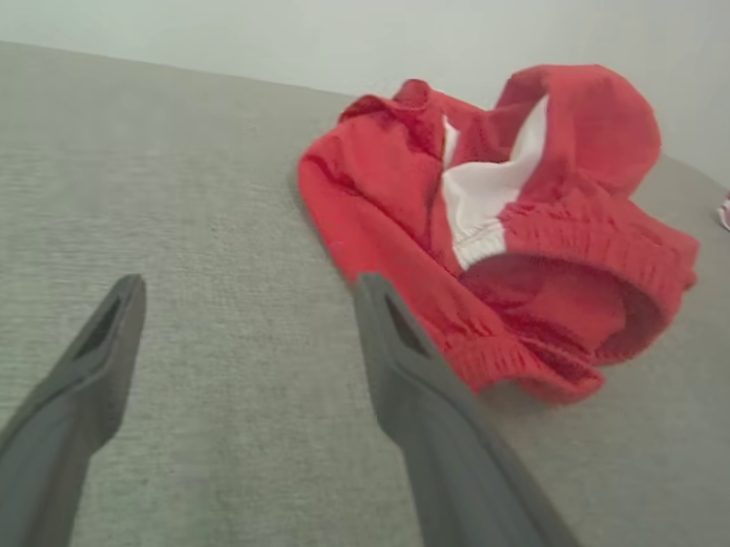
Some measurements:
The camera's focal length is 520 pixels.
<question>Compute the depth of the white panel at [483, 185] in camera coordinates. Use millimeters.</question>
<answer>In this image, the depth of the white panel at [483, 185] is roughly 255 mm.</answer>
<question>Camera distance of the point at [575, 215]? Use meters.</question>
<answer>The camera is separated from the point at [575, 215] by 0.236 m.</answer>
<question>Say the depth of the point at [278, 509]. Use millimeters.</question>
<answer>The camera sees the point at [278, 509] at a depth of 163 mm.</answer>
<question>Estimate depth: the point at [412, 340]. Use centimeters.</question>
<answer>Relative to the camera, the point at [412, 340] sits at a depth of 9.5 cm.</answer>
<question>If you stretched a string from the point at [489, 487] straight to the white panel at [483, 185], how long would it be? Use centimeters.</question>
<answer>The real-world distance between the point at [489, 487] and the white panel at [483, 185] is approximately 20.1 cm.</answer>
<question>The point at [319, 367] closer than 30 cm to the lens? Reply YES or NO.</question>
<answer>YES</answer>
